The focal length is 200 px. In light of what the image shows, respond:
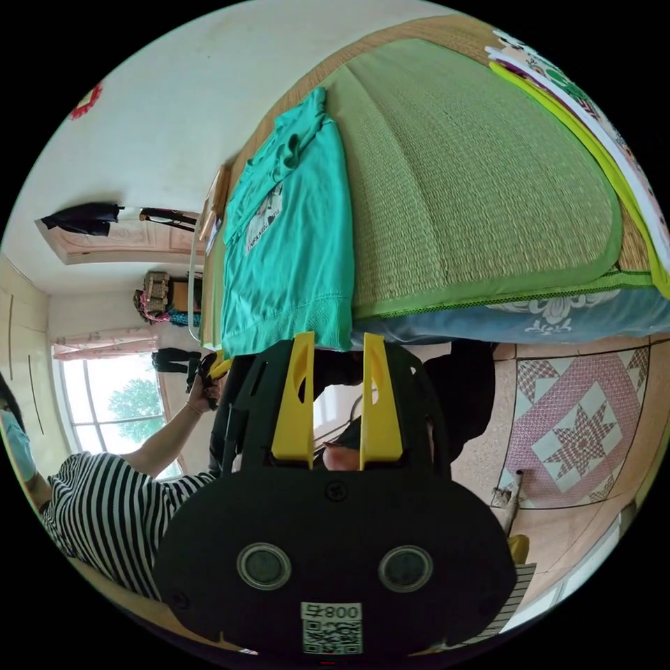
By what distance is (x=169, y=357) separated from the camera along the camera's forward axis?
2.561 m

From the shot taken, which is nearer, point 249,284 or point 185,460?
point 249,284

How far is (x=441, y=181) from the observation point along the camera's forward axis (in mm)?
162

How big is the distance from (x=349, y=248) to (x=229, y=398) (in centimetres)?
49.1

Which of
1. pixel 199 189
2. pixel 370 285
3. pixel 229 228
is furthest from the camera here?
pixel 199 189

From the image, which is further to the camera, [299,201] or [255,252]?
[255,252]

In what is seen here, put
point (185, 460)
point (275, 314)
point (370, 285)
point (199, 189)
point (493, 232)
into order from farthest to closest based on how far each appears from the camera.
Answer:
point (185, 460) → point (199, 189) → point (275, 314) → point (370, 285) → point (493, 232)

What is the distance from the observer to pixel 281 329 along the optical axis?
1.236 ft

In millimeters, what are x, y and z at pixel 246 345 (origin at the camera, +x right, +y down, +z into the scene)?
(-240, 9, 493)

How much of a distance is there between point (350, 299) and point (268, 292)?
0.246 m

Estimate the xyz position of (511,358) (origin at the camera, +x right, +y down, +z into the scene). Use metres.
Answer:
(0.711, 0.069, 0.607)

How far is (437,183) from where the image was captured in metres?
0.166

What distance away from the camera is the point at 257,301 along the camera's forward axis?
45.6 centimetres

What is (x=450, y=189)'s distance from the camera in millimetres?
157

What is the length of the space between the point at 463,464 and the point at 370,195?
108.2 cm

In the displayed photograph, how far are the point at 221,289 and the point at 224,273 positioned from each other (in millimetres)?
127

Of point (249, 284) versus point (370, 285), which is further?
point (249, 284)

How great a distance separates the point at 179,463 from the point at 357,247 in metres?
4.360

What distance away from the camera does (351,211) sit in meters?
0.257

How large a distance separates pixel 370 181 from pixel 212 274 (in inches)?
41.22

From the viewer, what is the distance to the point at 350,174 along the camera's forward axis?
0.834 ft

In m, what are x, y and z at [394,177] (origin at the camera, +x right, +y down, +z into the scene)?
(0.078, -0.219, 0.202)

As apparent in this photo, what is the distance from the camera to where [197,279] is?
2336mm
